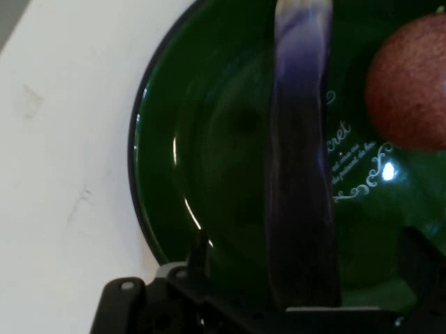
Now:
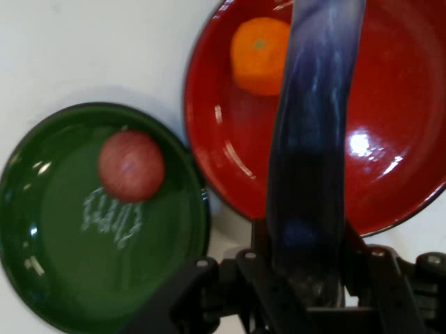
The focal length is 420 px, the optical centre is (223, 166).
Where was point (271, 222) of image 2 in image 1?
moved
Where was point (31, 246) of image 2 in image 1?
[180, 154]
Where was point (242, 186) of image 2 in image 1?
out of view
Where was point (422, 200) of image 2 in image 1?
out of view
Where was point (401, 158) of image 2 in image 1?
out of view
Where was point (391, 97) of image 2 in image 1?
out of view
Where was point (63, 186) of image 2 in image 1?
[261, 76]
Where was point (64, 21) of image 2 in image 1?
out of view
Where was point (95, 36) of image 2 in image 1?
out of view
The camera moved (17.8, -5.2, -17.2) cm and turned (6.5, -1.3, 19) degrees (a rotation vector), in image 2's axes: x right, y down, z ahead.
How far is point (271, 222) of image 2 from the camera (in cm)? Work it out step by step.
In image 1: it moved, so can't triangulate
Depth ≈ 16.4 cm
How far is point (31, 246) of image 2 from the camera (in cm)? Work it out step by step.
In image 1: (180, 154)
Lens distortion: small
Without the rotation = (180, 154) rotated by (-6.5, 1.3, -19) degrees = (196, 214)
Disparity in x = 196 − 31 = 165 px
Pixels from centre = 196 − 223 = -27 px
Depth = (focal length × move right − pixels from centre × move ahead) ÷ disparity = (420 × 17.8 − (-27) × (-17.2)) ÷ 165 = (7476 − 464.4) ÷ 165 = 7011.6 ÷ 165 = 42.5 cm
